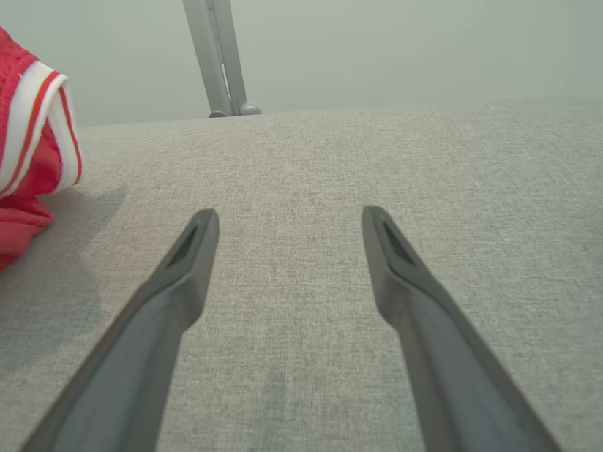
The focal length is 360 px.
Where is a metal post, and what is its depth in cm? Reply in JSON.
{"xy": [208, 23], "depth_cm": 60.0}
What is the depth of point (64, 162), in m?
0.223
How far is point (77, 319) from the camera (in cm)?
18.0
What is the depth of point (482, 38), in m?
0.575
